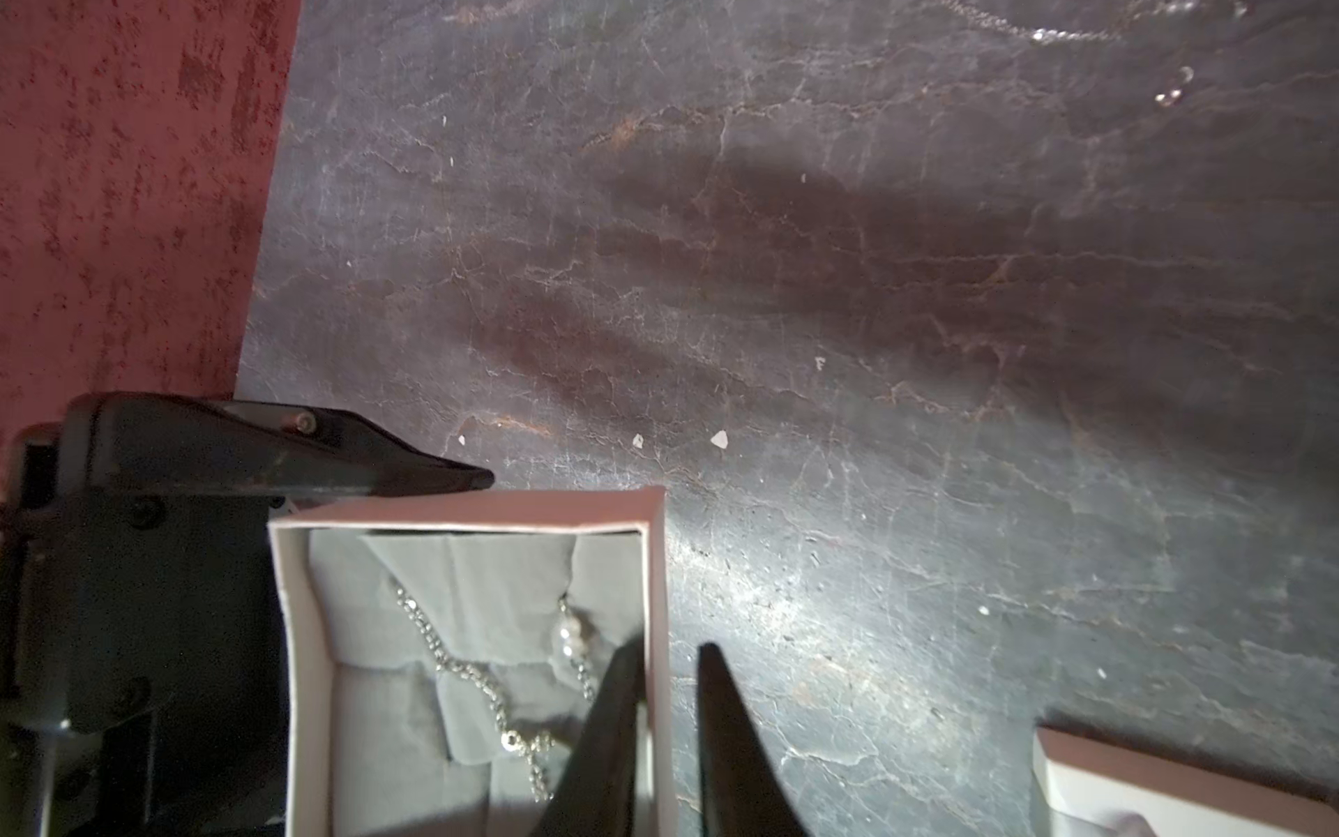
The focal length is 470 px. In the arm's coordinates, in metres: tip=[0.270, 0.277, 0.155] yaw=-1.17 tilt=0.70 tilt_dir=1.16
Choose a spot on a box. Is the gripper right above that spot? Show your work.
Box: pixel (420, 515)
Spot straight below the gripper: (664, 677)
Error right in the image: about -0.043 m
Error up in the image: about 0.030 m
Image right, in the arm's axes = (cos(yaw), sin(yaw)) = (cos(-1.17), sin(-1.17)) = (0.390, -0.921)
Image up, in the arm's axes = (-sin(yaw), cos(yaw)) = (0.921, 0.390)
Move = error right * image right + error up * image up = -0.043 * (0.390, -0.921) + 0.030 * (0.921, 0.390) = (0.011, 0.051) m
Target = tip + move = (0.270, 0.277) + (0.011, 0.051) = (0.281, 0.328) m
Length of the move = sqrt(0.011^2 + 0.051^2) = 0.052 m
Lined up (within 0.02 m)? 0.052 >= 0.02, so no
